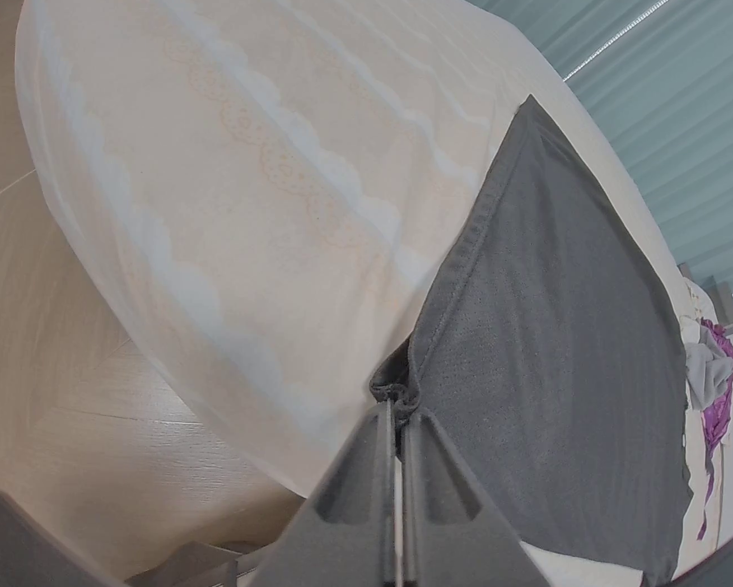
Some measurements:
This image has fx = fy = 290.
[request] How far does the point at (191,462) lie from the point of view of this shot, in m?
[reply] ~0.387 m
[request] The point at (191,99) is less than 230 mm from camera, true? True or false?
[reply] true
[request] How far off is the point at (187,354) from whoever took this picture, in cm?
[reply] ~9.9 cm
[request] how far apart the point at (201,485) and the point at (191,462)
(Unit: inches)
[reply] ~1.6 in
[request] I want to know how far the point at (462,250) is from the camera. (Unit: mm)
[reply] ~140 mm
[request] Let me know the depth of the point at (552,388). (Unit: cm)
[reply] ~14.8 cm
